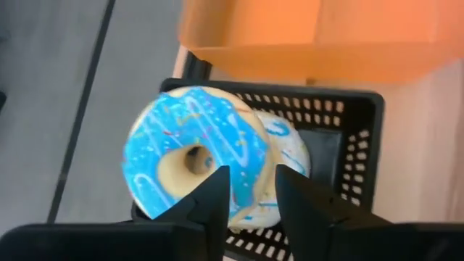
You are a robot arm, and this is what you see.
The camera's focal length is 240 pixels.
Prompt: Work out how far left or right the donut at pixel (197,119) is from the claw. Give it in m. Number only. Count right as positive.
Response: -0.029

Prompt: How far forward must the end effector still travel before its fingertips come level with the black basket at pixel (334,116)? Give it in m. Number only.
Response: 0.060

Prompt: the depth at the donut at pixel (197,119)? Give it in m. Number only.
Response: 0.120

Prompt: How far apart sideways are the gripper tips and the black basket at pixel (334,116), and in what direction? Give it in m. Number only. Positive means right.
Response: +0.060

